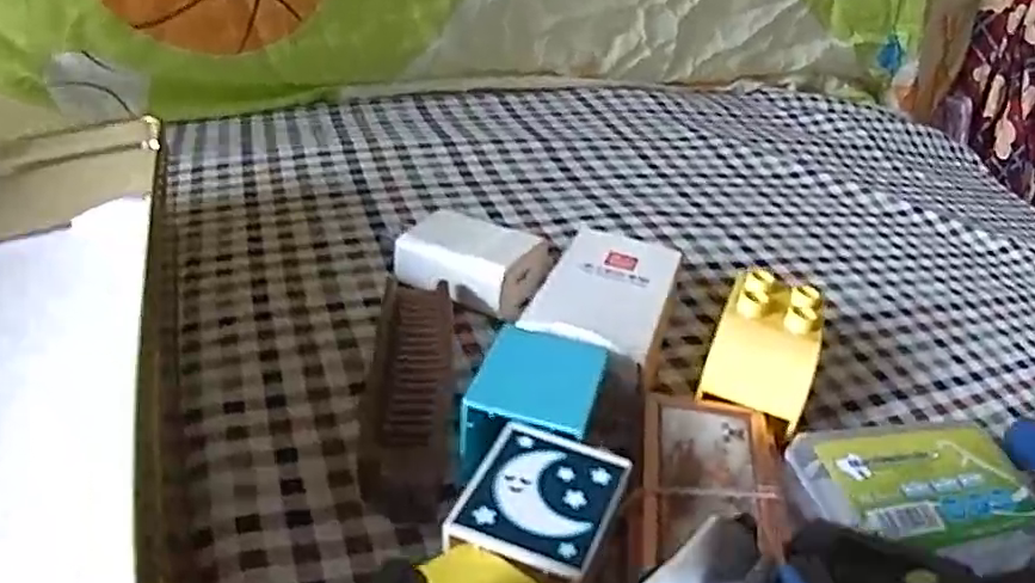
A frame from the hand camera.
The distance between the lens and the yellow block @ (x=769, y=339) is 21.4 cm.
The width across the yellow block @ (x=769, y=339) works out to 3.2 cm.
